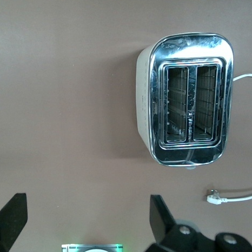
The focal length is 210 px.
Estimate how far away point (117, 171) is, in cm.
61.1
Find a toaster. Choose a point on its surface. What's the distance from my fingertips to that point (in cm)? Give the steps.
Where the fingertips would meet: pixel (90, 199), depth ≈ 16.4 cm
Toaster: pixel (190, 99), depth ≈ 38.2 cm
Forward = object depth - fingertip depth = 38.2 - 16.4 = 21.8 cm
Right of the fingertips ≈ 16.9 cm
Down from the fingertips ≈ -10.3 cm
Distance = √(forward² + right² + down²) = √(21.8² + 16.9² + (-10.3)²) = 29.4 cm
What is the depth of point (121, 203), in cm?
63.6
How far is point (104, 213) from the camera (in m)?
0.645
